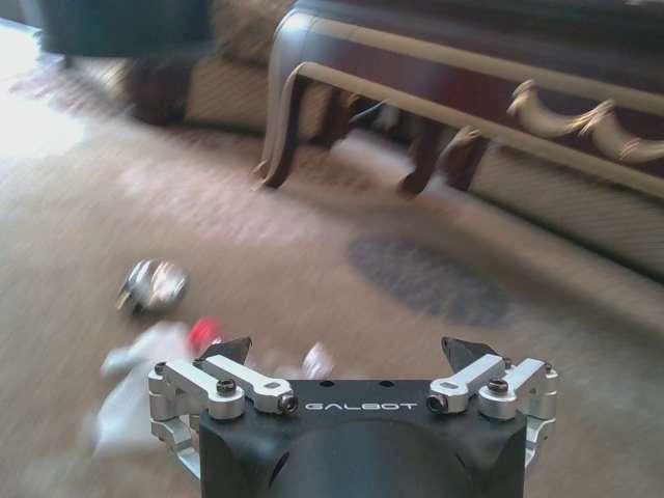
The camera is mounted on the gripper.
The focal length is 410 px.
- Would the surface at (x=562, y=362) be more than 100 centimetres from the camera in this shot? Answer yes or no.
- No.
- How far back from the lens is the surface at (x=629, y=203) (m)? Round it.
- The camera is 1.44 metres from the surface at (x=629, y=203).
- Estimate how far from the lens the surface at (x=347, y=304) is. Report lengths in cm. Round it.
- Somewhere near 64 centimetres.
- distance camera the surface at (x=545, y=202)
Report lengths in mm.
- Somewhere near 1662 millimetres.
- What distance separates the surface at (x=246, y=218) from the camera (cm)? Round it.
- The depth is 84 centimetres.
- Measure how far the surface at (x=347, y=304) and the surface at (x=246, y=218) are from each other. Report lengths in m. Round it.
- Around 0.32 metres.
